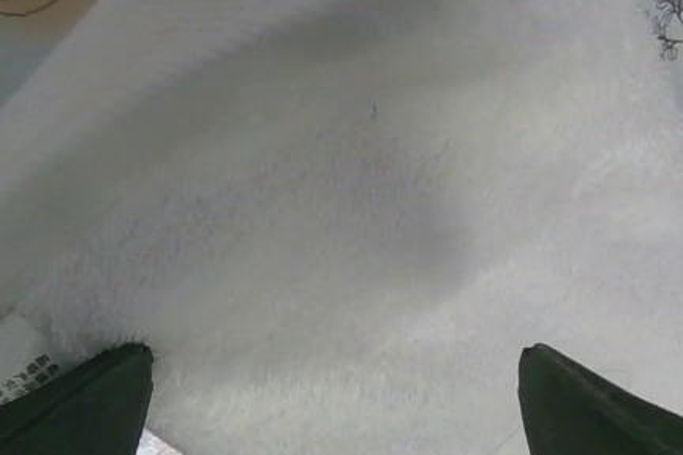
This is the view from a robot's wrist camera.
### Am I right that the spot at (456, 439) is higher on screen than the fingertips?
No.

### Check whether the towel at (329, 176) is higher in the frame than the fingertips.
Yes.

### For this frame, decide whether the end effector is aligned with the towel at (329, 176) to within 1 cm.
No.

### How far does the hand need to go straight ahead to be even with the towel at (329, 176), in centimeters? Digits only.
3.4

